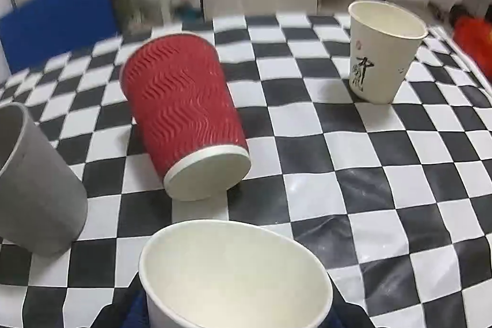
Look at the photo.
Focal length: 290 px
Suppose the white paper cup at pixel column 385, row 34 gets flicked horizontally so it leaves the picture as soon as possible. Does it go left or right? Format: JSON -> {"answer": "right"}
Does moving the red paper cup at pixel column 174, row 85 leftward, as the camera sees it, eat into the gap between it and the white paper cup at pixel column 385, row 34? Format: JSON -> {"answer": "no"}
